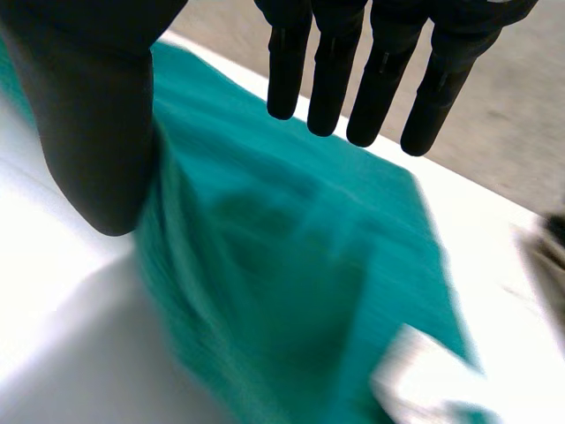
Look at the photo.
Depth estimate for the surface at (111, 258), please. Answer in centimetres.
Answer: about 13.5 centimetres
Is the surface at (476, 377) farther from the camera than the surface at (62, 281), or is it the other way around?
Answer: the surface at (476, 377)
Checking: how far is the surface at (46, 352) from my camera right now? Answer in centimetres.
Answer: about 9.8 centimetres
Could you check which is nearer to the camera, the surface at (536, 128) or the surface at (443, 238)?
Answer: the surface at (443, 238)
